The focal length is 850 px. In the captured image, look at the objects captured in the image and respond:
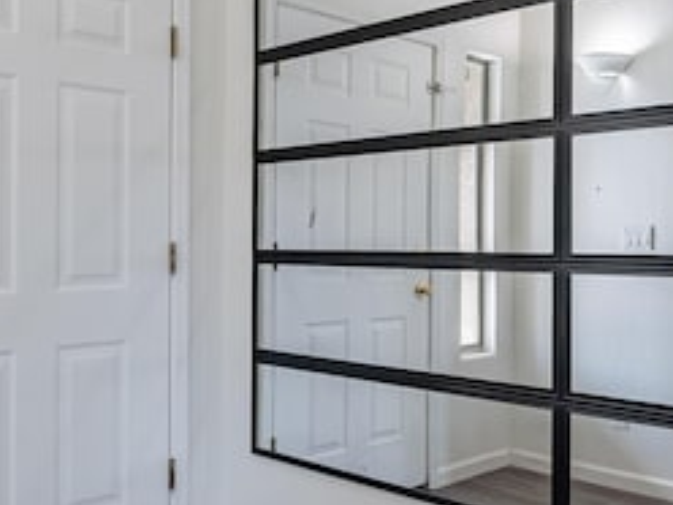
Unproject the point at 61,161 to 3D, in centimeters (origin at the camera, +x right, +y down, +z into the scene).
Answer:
(-86, -28, 257)

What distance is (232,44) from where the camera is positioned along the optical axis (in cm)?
304

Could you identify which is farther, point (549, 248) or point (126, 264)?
point (126, 264)

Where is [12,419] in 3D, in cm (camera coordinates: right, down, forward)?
(-97, 50, 248)

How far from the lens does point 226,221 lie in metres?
3.06

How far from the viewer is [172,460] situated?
292cm

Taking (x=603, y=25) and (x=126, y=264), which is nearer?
(x=603, y=25)

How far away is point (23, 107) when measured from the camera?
2.47 metres

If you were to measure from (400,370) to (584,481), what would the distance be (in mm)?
625

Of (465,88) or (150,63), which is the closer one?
(465,88)

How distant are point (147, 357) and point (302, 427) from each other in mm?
573

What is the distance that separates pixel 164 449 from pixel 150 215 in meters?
0.80

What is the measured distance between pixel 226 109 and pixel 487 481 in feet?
5.13

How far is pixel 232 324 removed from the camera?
304 centimetres

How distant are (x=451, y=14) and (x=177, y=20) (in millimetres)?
1019

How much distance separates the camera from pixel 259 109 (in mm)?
2939

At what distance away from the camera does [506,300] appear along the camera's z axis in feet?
7.52

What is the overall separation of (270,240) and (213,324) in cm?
40

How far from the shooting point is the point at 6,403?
2466 mm

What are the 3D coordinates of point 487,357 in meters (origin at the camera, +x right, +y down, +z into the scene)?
(0.40, 0.28, 2.34)

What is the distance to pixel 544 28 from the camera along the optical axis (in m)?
2.19
